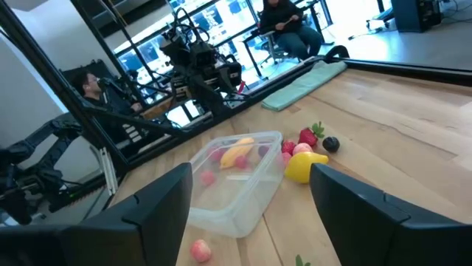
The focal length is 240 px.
Prompt: Which direction of camera yaw, right or left, would bring the strawberry @ x=308, y=139 closer to the middle of the image?
(a) left
(b) right
Response: (b) right

Prompt: Where should a highlight box go to cover the strawberry @ x=308, y=139, left or right?
(a) right
(b) left
Response: (a) right

Prompt: In the camera image, which side of the lemon, right or left, is the one farther from the gripper?
(a) right
(b) left
Response: (a) right

